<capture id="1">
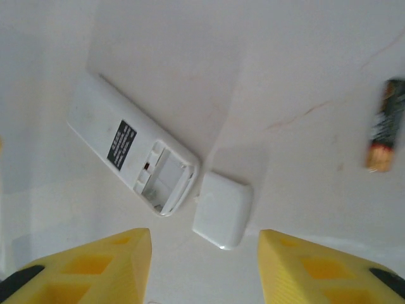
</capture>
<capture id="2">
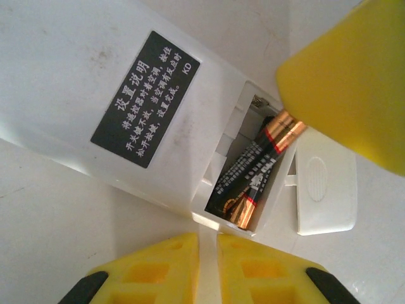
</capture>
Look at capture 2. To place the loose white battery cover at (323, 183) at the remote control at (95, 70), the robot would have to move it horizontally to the left in the image.
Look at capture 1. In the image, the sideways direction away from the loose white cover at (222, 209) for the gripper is left.
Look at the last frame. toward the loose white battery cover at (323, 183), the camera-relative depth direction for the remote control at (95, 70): farther
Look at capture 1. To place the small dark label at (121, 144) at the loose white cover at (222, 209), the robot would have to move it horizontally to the right in the image.
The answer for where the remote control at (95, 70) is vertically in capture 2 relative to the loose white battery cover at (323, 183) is up.
